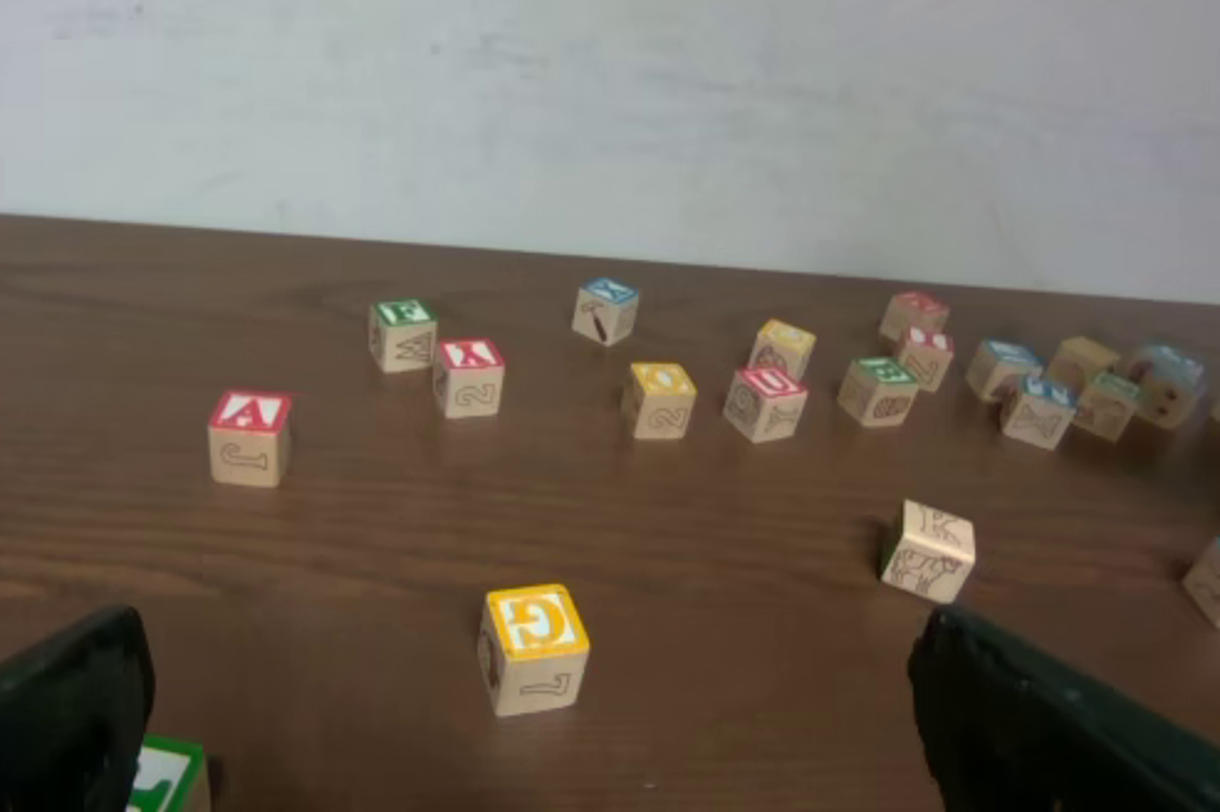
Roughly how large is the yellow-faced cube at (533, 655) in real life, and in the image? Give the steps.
Physical span ~ 4.1 cm
Endpoints: (524, 590), (542, 710)
Span in the image = sqrt((542 - 524)**2 + (710 - 590)**2) = 121 px
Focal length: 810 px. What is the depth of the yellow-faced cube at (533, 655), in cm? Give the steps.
Distance = focal length * physical span / span in the image = 810 * 4.1 / 121 = 27.4 cm
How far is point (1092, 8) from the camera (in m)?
0.596
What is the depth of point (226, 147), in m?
0.568
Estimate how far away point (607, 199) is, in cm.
62.7
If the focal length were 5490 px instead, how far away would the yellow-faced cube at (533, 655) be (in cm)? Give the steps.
Distance = focal length * physical span / span in the image = 5490 * 4.1 / 121 = 186.0 cm
